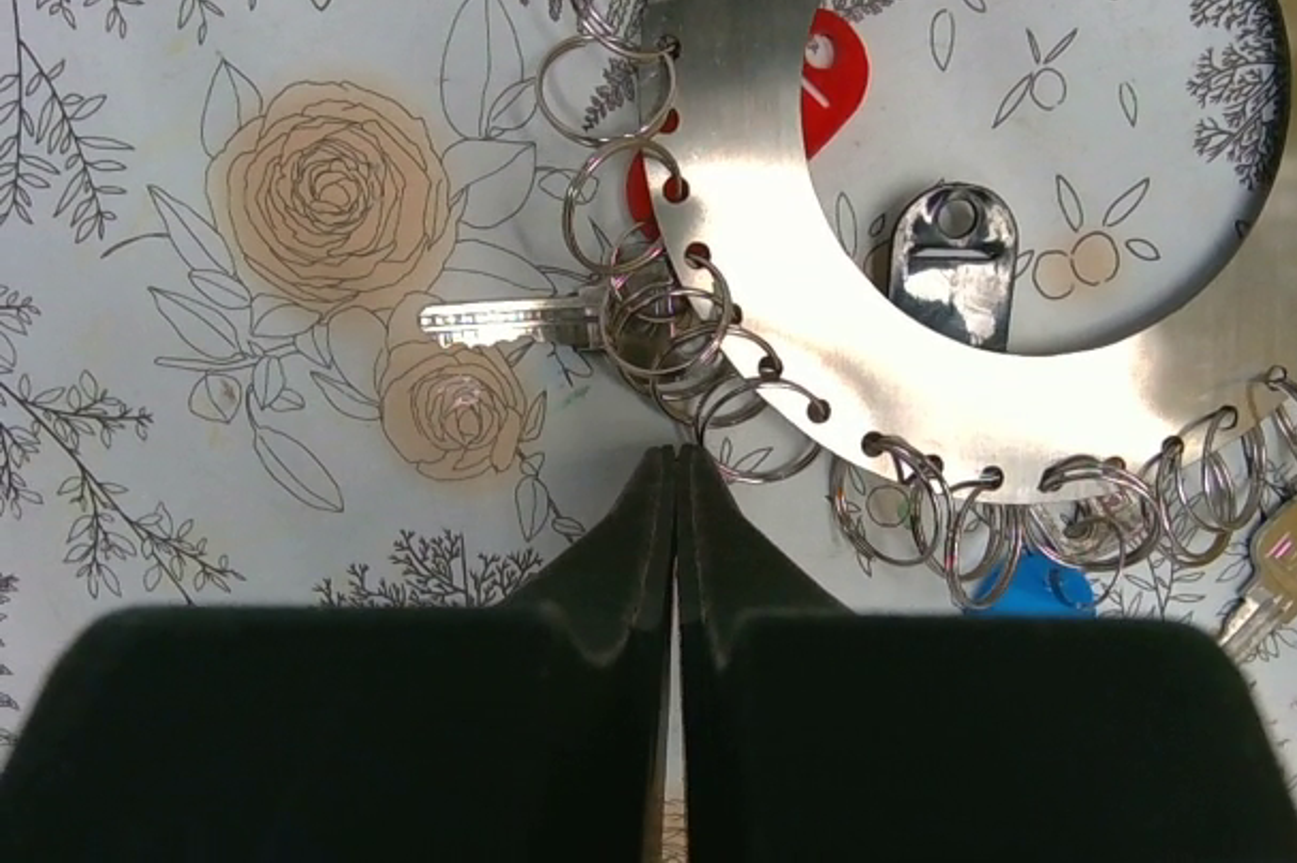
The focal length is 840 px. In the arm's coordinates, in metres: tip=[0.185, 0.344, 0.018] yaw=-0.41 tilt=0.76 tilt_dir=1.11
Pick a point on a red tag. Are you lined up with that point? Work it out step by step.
Red tag: pixel (838, 60)
Where the gripper would land, going straight down: (676, 462)
Gap right in the picture: about 0.027 m
Gap up in the picture: about 0.071 m
Picture right, in the arm's axes = (cos(yaw), sin(yaw)) = (cos(-0.41), sin(-0.41)) = (0.917, -0.399)
Picture up, in the arm's axes = (-sin(yaw), cos(yaw)) = (0.399, 0.917)
Move = gap right * picture right + gap up * picture up = 0.027 * (0.917, -0.399) + 0.071 * (0.399, 0.917) = (0.053, 0.054) m
New position = tip + move = (0.185, 0.344) + (0.053, 0.054) = (0.238, 0.398) m
Length of the move = sqrt(0.053^2 + 0.054^2) = 0.076 m
Lined up (within 0.02 m)? 0.076 >= 0.02, so no
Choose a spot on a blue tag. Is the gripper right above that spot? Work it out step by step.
Blue tag: pixel (1048, 590)
Where the gripper would land, going straight down: (676, 462)
Gap right in the picture: about 0.071 m
Gap up in the picture: about -0.025 m
Picture right, in the arm's axes = (cos(yaw), sin(yaw)) = (cos(-0.41), sin(-0.41)) = (0.917, -0.399)
Picture up, in the arm's axes = (-sin(yaw), cos(yaw)) = (0.399, 0.917)
Move = gap right * picture right + gap up * picture up = 0.071 * (0.917, -0.399) + (-0.025) * (0.399, 0.917) = (0.055, -0.051) m
New position = tip + move = (0.185, 0.344) + (0.055, -0.051) = (0.240, 0.293) m
Length of the move = sqrt(0.055^2 + (-0.051)^2) = 0.075 m
Lined up (within 0.02 m)? 0.075 >= 0.02, so no
